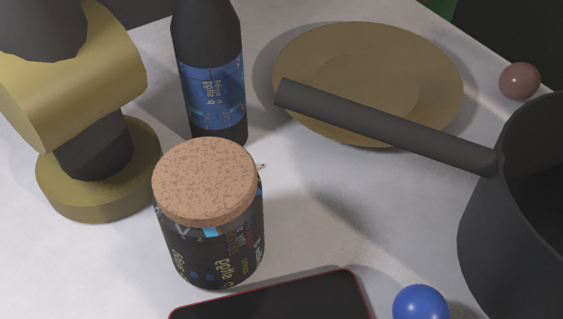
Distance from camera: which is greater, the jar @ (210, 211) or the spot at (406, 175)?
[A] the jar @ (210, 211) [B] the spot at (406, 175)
B

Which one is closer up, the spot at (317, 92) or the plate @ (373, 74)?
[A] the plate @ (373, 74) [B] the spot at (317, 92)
B

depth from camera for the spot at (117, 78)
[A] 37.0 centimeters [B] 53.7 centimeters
A

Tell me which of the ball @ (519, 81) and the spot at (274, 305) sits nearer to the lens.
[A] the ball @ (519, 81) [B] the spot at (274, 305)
B

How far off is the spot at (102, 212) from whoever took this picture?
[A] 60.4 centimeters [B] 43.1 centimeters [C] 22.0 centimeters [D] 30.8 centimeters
B

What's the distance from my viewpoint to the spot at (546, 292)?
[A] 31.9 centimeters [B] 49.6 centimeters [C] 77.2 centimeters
A

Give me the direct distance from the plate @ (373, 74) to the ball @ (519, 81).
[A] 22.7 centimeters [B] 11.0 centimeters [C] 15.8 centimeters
C

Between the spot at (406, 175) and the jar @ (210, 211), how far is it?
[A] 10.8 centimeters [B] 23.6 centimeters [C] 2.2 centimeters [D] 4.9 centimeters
B

